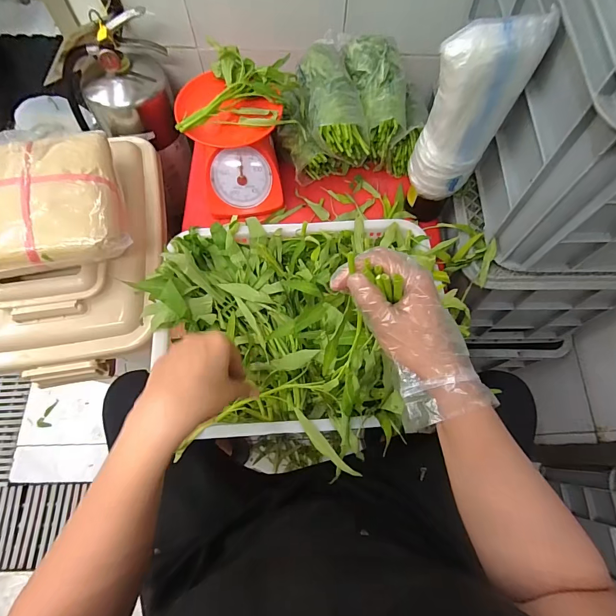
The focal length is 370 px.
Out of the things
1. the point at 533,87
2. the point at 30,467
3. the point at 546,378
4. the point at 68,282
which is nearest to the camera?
the point at 533,87

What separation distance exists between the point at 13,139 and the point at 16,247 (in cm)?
21.0

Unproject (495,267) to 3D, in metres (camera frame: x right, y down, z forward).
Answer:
(0.306, -0.066, 0.601)

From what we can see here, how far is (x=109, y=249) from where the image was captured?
55.5 centimetres

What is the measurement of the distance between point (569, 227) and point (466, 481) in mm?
358

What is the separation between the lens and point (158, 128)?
808 mm

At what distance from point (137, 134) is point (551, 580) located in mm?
968

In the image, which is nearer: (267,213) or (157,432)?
(157,432)

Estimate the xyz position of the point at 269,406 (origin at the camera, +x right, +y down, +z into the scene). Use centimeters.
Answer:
(-5.3, 13.5, 50.5)

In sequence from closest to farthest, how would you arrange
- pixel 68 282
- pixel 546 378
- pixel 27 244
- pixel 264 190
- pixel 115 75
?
pixel 27 244 < pixel 68 282 < pixel 264 190 < pixel 115 75 < pixel 546 378

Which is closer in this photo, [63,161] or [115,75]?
[63,161]

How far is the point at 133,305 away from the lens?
25.00 inches

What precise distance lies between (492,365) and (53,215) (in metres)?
1.01

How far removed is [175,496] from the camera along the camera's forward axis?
1.704ft

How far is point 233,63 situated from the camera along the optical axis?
0.61m

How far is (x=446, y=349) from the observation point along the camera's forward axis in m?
0.31

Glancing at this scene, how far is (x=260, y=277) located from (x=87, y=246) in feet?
0.83

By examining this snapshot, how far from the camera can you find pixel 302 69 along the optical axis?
26.04 inches

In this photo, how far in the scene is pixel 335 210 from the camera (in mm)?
712

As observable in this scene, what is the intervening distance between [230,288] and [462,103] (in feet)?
1.27

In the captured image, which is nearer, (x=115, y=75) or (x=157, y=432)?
(x=157, y=432)

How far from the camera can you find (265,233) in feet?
1.83

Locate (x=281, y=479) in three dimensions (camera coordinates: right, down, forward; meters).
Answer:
(-0.043, 0.284, 0.612)
